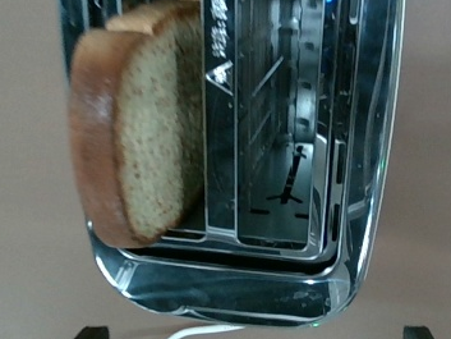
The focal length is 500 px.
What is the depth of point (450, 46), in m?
0.380
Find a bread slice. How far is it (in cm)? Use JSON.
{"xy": [137, 72], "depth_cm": 19.5}
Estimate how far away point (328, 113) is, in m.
0.222
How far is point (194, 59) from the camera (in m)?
0.249
